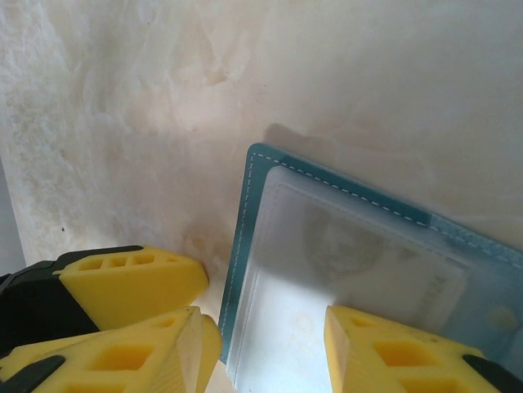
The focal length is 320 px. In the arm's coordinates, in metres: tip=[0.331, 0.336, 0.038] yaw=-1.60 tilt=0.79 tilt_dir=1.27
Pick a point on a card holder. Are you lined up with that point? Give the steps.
Card holder: at (322, 239)
Going straight down, the gripper lands at: (306, 293)
Offset right in the picture ~ 0.004 m
Offset up in the picture ~ 0.021 m
Picture right, in the arm's axes = (cos(yaw), sin(yaw)) = (cos(-1.60), sin(-1.60)) = (-0.029, -1.000)
Picture up, in the arm's axes = (-sin(yaw), cos(yaw)) = (1.000, -0.029)
Move = offset right * picture right + offset up * picture up = 0.004 * (-0.029, -1.000) + 0.021 * (1.000, -0.029) = (0.021, -0.005) m
Target = tip + move = (0.331, 0.336) + (0.021, -0.005) = (0.352, 0.331) m
Length of the move = sqrt(0.021**2 + (-0.005)**2) = 0.022 m
Lined up (within 0.02 m)? 0.022 >= 0.02, so no
